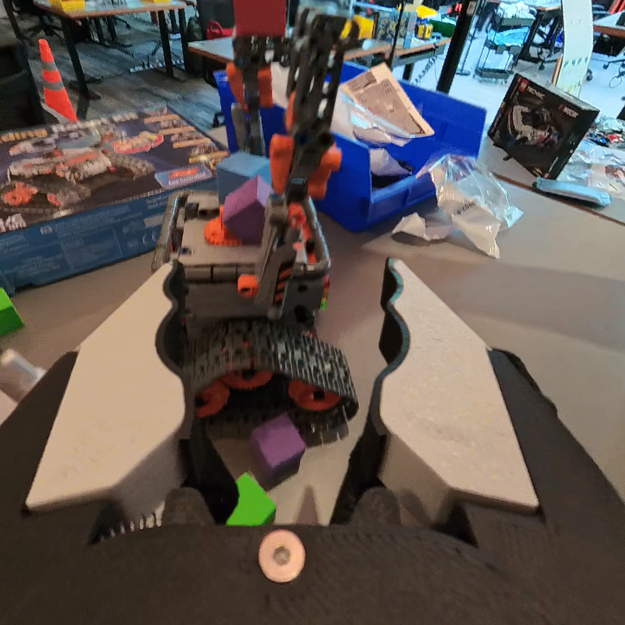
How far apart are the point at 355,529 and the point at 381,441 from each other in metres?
0.020

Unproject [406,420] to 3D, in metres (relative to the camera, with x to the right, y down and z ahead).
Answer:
(0.018, 0.021, 0.075)

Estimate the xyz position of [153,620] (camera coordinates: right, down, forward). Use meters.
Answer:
(-0.019, 0.036, 0.044)

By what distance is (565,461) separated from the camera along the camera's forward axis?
0.228 ft

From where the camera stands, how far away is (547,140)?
4.795 feet

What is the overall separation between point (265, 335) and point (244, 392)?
0.069 meters

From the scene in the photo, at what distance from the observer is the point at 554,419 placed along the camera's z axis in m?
0.077

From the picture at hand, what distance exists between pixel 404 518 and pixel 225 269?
14.6 centimetres

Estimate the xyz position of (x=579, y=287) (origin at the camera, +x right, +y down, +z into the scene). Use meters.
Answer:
(0.269, -0.028, 0.400)

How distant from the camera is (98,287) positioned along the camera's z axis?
1.074 ft

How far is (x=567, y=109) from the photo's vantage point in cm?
137.1

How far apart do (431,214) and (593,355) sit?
22.8cm

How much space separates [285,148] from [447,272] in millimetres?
297

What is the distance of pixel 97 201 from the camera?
12.51 inches

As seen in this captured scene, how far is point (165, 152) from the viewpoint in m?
0.391

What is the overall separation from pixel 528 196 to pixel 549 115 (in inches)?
48.82

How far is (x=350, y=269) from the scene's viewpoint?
382 mm

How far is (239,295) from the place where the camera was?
199 millimetres
